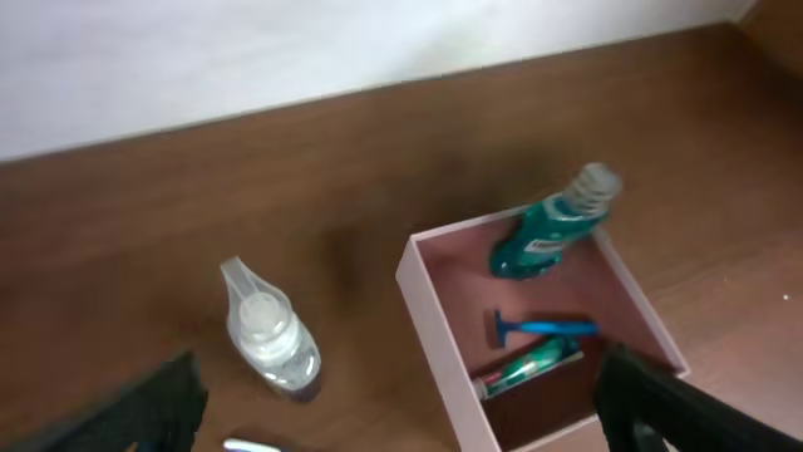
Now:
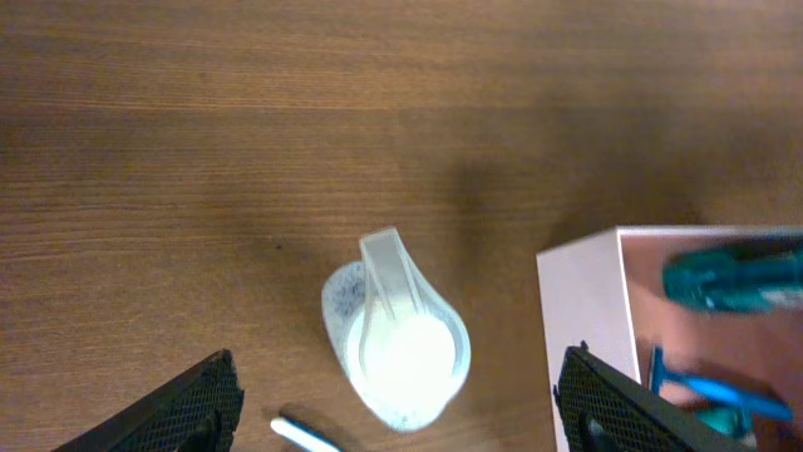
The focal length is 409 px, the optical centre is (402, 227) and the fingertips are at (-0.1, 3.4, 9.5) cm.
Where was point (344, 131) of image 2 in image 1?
[241, 231]
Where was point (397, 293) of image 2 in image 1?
[250, 292]
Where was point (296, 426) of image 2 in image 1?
[244, 441]
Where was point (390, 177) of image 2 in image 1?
[280, 254]
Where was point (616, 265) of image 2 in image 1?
[416, 258]
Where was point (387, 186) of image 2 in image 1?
[278, 260]
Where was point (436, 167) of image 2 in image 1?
[310, 239]
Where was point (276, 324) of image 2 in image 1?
[217, 377]
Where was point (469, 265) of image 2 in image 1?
[348, 296]
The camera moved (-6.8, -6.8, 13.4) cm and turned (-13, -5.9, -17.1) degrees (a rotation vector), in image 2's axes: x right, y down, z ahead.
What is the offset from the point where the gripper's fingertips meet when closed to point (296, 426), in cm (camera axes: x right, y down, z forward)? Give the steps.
In image 1: (244, 441)
Lens distortion: small
With the camera's turn undone = (244, 441) rotated by (13, 5.9, 17.1) degrees = (263, 287)
Shift in y = 287 - 426 = -139 px
Pixels from centre = 287 - 227 = 60 px
Depth = (focal length * move down - pixels from centre * move ahead) / shift = (409 * (-6.8) - 60 * 13.4) / (-139) = (-2781.2 - 804) / (-139) = -3585.2 / (-139) = 25.8 cm
Right of the camera ≈ -6.8 cm
Down from the camera ≈ 12.7 cm
Offset = (right, down, depth) - fingertips = (-6.8, 12.7, 25.8) - (-0.1, 3.4, 9.5) = (-6.7, 9.3, 16.3) cm
Would closing now pinch that exact spot? no
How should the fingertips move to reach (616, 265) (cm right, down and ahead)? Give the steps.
In image 1: (416, 258)
Lens distortion: small
With the camera's turn undone = (416, 258) rotated by (13, 5.9, 17.1) degrees = (462, 175)
Shift in x = 462 - 616 = -154 px
Pixels from centre = 462 - 402 = 60 px
Depth = (focal length * move right - pixels from centre * move ahead) / shift = (409 * (-6.8) - 60 * 13.4) / (-154) = (-2781.2 - 804) / (-154) = -3585.2 / (-154) = 23.3 cm
Right of the camera = (x - centre x) * depth / focal length = (616 - 402) * 23.3 / 409 = 12.2 cm
Down from the camera = (y - centre y) * depth / focal length = (265 - 227) * 23.3 / 409 = 2.2 cm
Offset = (right, down, depth) - fingertips = (12.2, 2.2, 23.3) - (-0.1, 3.4, 9.5) = (12.3, -1.2, 13.8) cm
Would closing now pinch that exact spot? no
